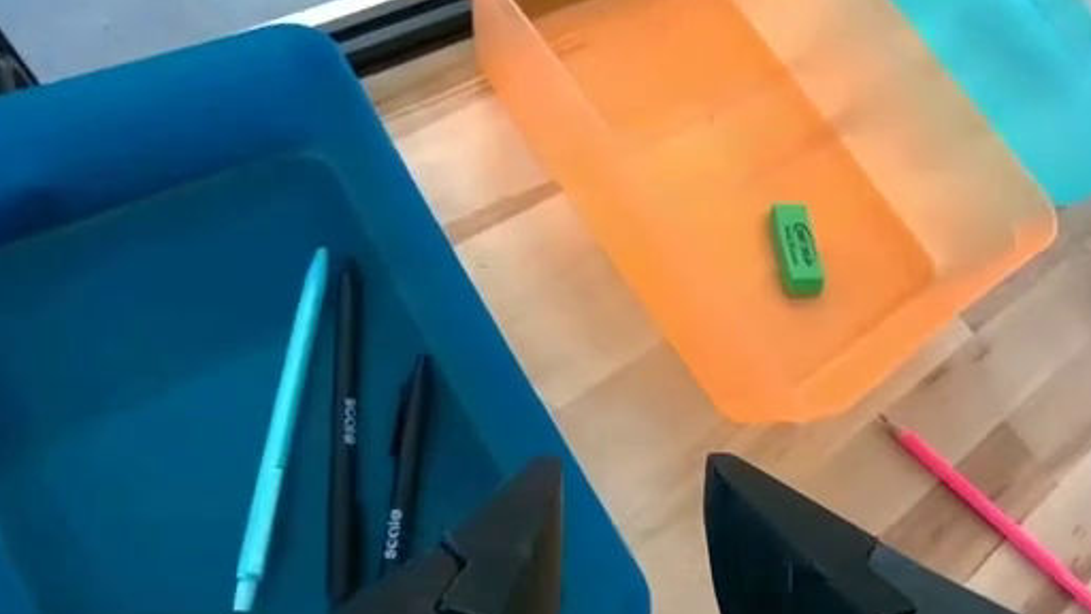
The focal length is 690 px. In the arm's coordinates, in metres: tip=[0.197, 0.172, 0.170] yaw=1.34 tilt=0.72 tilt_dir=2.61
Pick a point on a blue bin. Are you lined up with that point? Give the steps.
Blue bin: pixel (90, 384)
Where the gripper would land if it went straight down: (495, 563)
Offset right in the picture ≈ -0.159 m
Offset up in the picture ≈ 0.063 m
Picture right, in the arm's axes = (cos(yaw), sin(yaw)) = (cos(1.34), sin(1.34)) = (0.229, 0.973)
Picture up, in the arm's axes = (-sin(yaw), cos(yaw)) = (-0.973, 0.229)
Move = offset right * picture right + offset up * picture up = -0.159 * (0.229, 0.973) + 0.063 * (-0.973, 0.229) = (-0.098, -0.140) m
Goal = tip + move = (0.197, 0.172) + (-0.098, -0.140) = (0.099, 0.032) m
Distance to move = sqrt((-0.098)^2 + (-0.140)^2) = 0.171 m
Lined up (within 0.02 m)? 0.171 >= 0.02, so no
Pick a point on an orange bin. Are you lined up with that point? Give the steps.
Orange bin: pixel (791, 128)
Where the gripper would land if it went straight down: (495, 563)
Offset right in the picture ≈ 0.158 m
Offset up in the picture ≈ 0.238 m
Picture right, in the arm's axes = (cos(yaw), sin(yaw)) = (cos(1.34), sin(1.34)) = (0.229, 0.973)
Picture up, in the arm's axes = (-sin(yaw), cos(yaw)) = (-0.973, 0.229)
Move = offset right * picture right + offset up * picture up = 0.158 * (0.229, 0.973) + 0.238 * (-0.973, 0.229) = (-0.195, 0.208) m
Goal = tip + move = (0.197, 0.172) + (-0.195, 0.208) = (0.002, 0.380) m
Distance to move = sqrt((-0.195)^2 + 0.208^2) = 0.285 m
Lined up (within 0.02 m)? 0.285 >= 0.02, so no
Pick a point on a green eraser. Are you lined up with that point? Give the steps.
Green eraser: pixel (795, 252)
Where the gripper would land if it went straight down: (495, 563)
Offset right in the picture ≈ 0.147 m
Offset up in the picture ≈ 0.155 m
Picture right, in the arm's axes = (cos(yaw), sin(yaw)) = (cos(1.34), sin(1.34)) = (0.229, 0.973)
Picture up, in the arm's axes = (-sin(yaw), cos(yaw)) = (-0.973, 0.229)
Move = offset right * picture right + offset up * picture up = 0.147 * (0.229, 0.973) + 0.155 * (-0.973, 0.229) = (-0.117, 0.179) m
Goal = tip + move = (0.197, 0.172) + (-0.117, 0.179) = (0.080, 0.351) m
Distance to move = sqrt((-0.117)^2 + 0.179^2) = 0.214 m
Lined up (within 0.02 m)? 0.214 >= 0.02, so no
